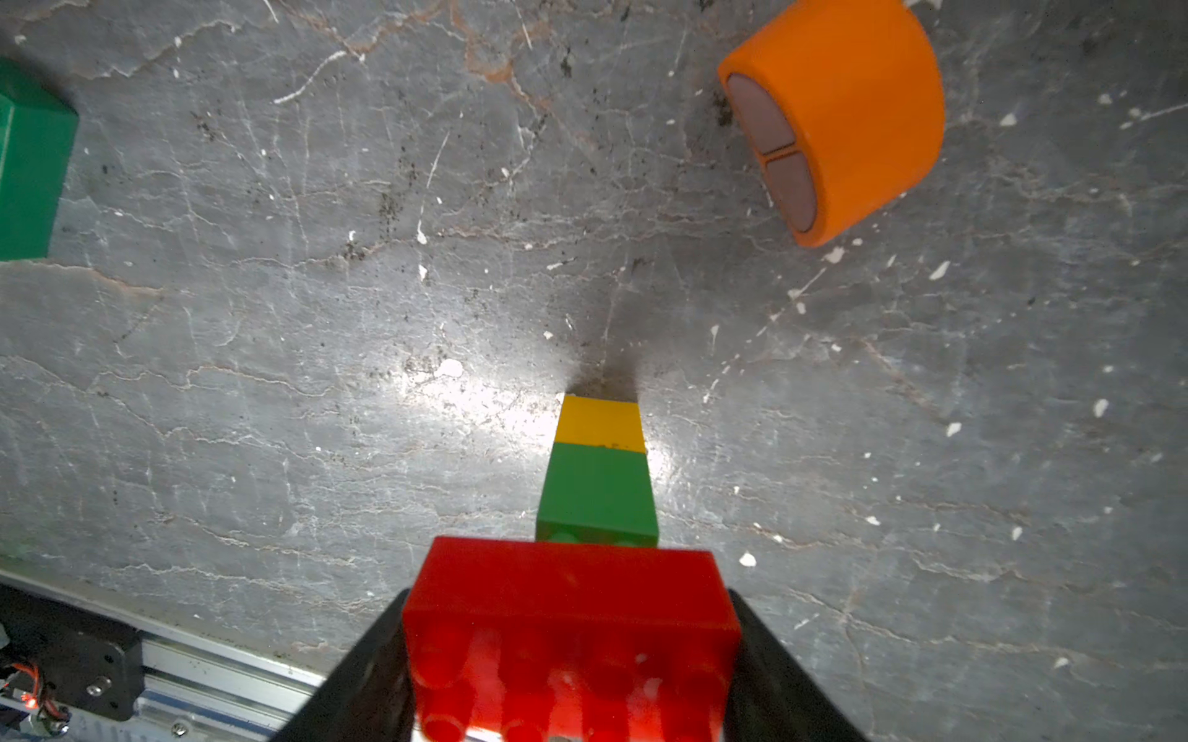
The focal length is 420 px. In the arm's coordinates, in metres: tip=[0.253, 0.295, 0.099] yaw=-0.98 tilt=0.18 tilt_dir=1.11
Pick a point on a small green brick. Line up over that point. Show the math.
Small green brick: pixel (596, 501)
Spot straight below the gripper: (574, 609)
Gap right in the image ≈ 0.003 m
Gap up in the image ≈ 0.012 m
Image right, in the arm's axes = (cos(yaw), sin(yaw)) = (cos(-0.98), sin(-0.98)) = (0.557, -0.830)
Image up, in the arm's axes = (-sin(yaw), cos(yaw)) = (0.830, 0.557)
Move = gap right · image right + gap up · image up = 0.003 · (0.557, -0.830) + 0.012 · (0.830, 0.557) = (0.012, 0.004) m
Goal = tip + move = (0.253, 0.295) + (0.012, 0.004) = (0.265, 0.299) m
Distance to move = √(0.012² + 0.004²) = 0.013 m
Lined up already (within 0.02 m)? 0.013 < 0.02, so yes
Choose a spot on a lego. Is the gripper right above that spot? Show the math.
Lego: pixel (563, 640)
Spot straight below the gripper: (574, 609)
Gap right in the image ≈ -0.001 m
Gap up in the image ≈ 0.009 m (as if seen from straight overhead; perspective puts the point's pixel below the landing spot)
Image right, in the arm's axes = (cos(yaw), sin(yaw)) = (cos(-0.98), sin(-0.98)) = (0.557, -0.830)
Image up, in the arm's axes = (-sin(yaw), cos(yaw)) = (0.830, 0.557)
Move = gap right · image right + gap up · image up = -0.001 · (0.557, -0.830) + 0.009 · (0.830, 0.557) = (0.007, 0.006) m
Goal = tip + move = (0.253, 0.295) + (0.007, 0.006) = (0.260, 0.301) m
Distance to move = √(0.007² + 0.006²) = 0.009 m
Lined up (within 0.02 m)? 0.009 < 0.02, so yes
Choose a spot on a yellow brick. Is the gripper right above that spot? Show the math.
Yellow brick: pixel (600, 423)
Spot straight below the gripper: (574, 609)
Gap right in the image ≈ 0.004 m
Gap up in the image ≈ 0.014 m
Image right, in the arm's axes = (cos(yaw), sin(yaw)) = (cos(-0.98), sin(-0.98)) = (0.557, -0.830)
Image up, in the arm's axes = (-sin(yaw), cos(yaw)) = (0.830, 0.557)
Move = gap right · image right + gap up · image up = 0.004 · (0.557, -0.830) + 0.014 · (0.830, 0.557) = (0.014, 0.004) m
Goal = tip + move = (0.253, 0.295) + (0.014, 0.004) = (0.267, 0.299) m
Distance to move = √(0.014² + 0.004²) = 0.015 m
Lined up (within 0.02 m)? 0.015 < 0.02, so yes
